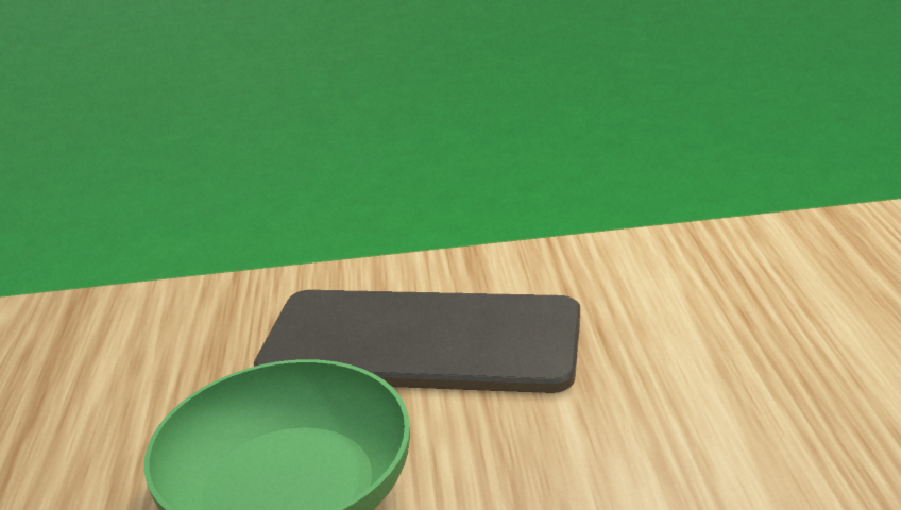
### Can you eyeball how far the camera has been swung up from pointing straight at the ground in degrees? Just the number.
61

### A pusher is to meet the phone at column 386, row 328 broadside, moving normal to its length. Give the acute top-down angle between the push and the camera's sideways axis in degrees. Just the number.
79

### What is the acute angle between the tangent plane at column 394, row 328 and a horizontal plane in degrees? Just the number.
0

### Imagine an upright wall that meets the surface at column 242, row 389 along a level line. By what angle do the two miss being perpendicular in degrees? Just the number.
74

